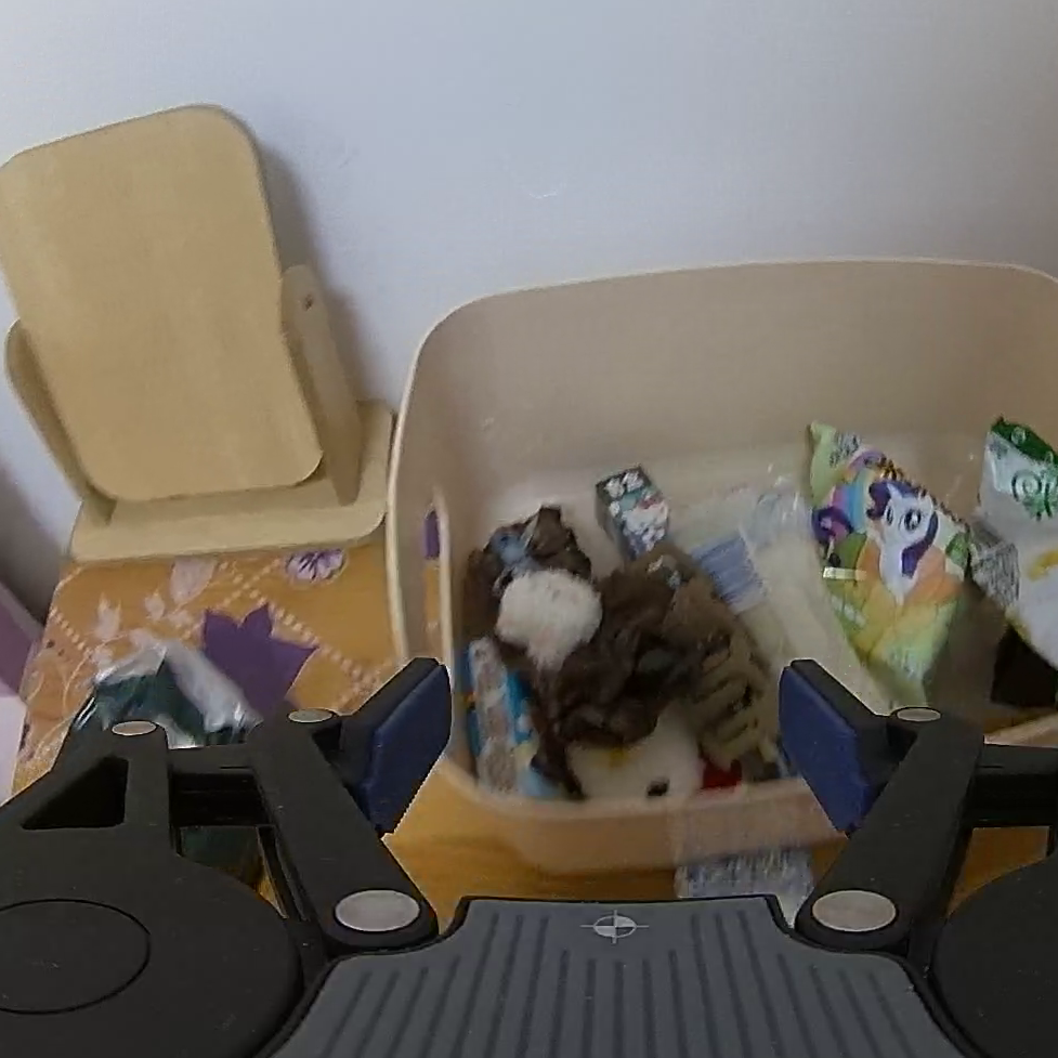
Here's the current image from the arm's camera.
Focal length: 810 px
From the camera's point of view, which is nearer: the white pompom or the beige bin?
white pompom
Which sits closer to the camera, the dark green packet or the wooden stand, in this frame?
dark green packet
